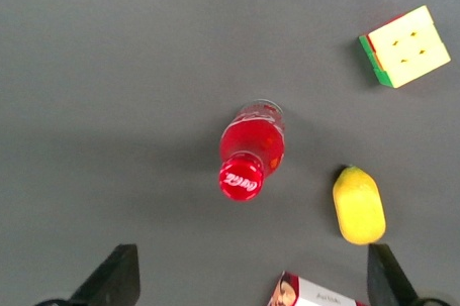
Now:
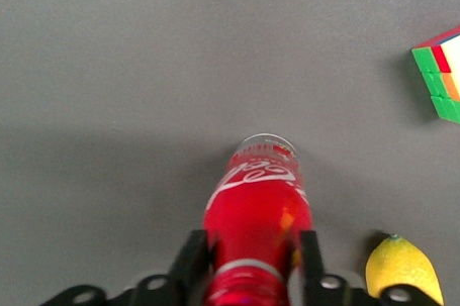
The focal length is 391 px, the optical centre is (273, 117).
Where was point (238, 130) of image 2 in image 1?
[241, 97]
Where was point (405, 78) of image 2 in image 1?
[355, 56]
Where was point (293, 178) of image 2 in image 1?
[273, 120]
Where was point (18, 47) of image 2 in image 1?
[88, 46]
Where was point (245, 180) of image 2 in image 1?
[243, 120]
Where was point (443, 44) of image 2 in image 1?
[370, 33]
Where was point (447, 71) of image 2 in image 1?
[374, 51]
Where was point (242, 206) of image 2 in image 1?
[244, 131]
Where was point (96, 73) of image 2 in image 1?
[142, 61]
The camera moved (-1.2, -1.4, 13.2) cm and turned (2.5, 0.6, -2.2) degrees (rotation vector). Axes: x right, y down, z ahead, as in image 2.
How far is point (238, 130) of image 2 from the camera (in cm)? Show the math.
Same point in image 1: (241, 97)
Lens distortion: small
Corrected for the turn = (241, 97) rotated by (-2.5, -0.6, 2.2) degrees = (237, 113)
Parallax in y = 113 - 130 = -17 px
Pixels from centre = 113 - 117 = -4 px
Depth = (focal length · move down - pixels from centre · move ahead) / parallax = (391 · (-1.4) - (-4) · 13.2) / (-17) = (-547.4 - (-52.8)) / (-17) = -494.6 / (-17) = 29.1 cm
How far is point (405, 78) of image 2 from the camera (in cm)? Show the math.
Same point in image 1: (355, 56)
Lens distortion: small
Corrected for the turn = (355, 56) rotated by (-2.5, -0.6, 2.2) degrees = (352, 77)
Parallax in x = 352 - 405 = -53 px
Pixels from centre = 352 - 273 = 79 px
Depth = (focal length · move right - pixels from centre · move ahead) / parallax = (391 · (-1.2) - 79 · 13.2) / (-53) = (-469.2 - 1042.8) / (-53) = -1512 / (-53) = 28.5 cm
